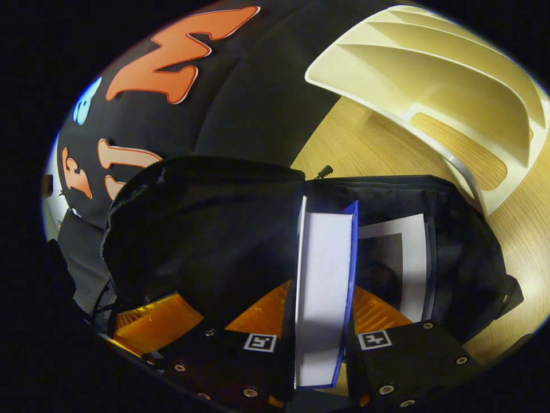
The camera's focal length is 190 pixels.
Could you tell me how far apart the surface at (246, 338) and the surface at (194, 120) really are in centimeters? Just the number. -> 49.2
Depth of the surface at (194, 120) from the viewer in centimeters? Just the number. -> 38.9
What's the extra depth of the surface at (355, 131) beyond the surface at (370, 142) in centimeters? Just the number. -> 4.7
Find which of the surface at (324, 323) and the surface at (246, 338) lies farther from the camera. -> surface at (324, 323)
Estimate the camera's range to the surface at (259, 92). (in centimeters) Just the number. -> 37.0
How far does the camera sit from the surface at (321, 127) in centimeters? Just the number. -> 47.0
